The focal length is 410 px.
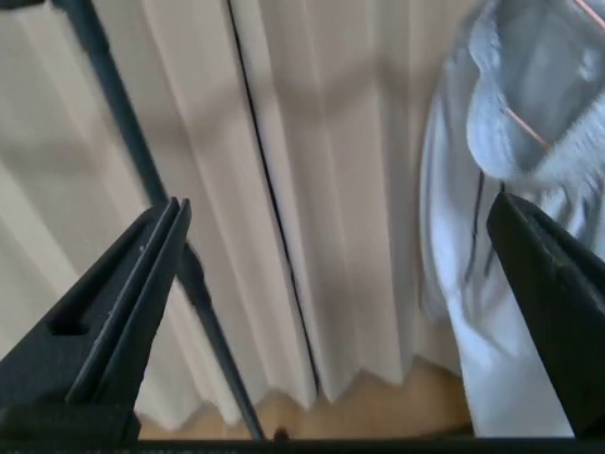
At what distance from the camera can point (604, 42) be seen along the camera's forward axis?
29.5 cm

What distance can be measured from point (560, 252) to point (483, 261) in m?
0.483

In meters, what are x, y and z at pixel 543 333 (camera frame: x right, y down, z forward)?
(0.072, 0.032, 0.121)

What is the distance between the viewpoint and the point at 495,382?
23.97 inches

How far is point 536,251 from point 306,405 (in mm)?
1141

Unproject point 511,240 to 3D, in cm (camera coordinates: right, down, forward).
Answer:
(7.2, 0.4, 14.1)

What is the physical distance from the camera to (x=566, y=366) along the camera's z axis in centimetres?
11.0

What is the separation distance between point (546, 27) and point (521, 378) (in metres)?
0.455

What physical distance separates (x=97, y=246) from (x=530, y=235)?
2.677 feet

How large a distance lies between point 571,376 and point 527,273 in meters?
0.033

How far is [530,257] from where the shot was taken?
5.04 inches

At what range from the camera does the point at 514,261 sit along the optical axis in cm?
13.8

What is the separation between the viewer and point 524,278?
0.131 metres

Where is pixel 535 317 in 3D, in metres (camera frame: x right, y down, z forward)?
(0.072, 0.028, 0.126)

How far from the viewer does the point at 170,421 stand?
1.161m

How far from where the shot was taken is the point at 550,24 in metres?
0.321

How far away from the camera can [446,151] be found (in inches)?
21.92
